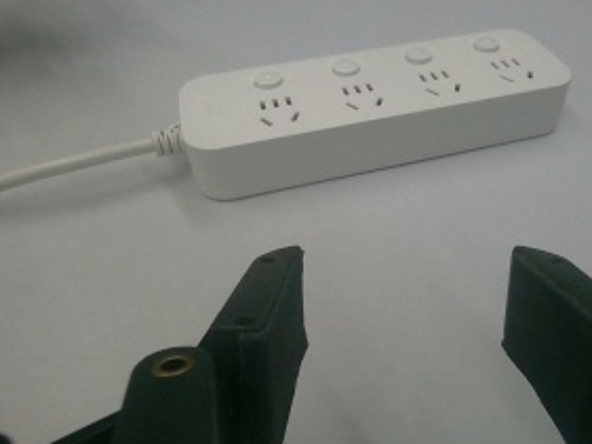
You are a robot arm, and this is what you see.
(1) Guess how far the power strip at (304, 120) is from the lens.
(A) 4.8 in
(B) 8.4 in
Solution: B
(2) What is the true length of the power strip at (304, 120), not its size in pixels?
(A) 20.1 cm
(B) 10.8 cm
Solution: A
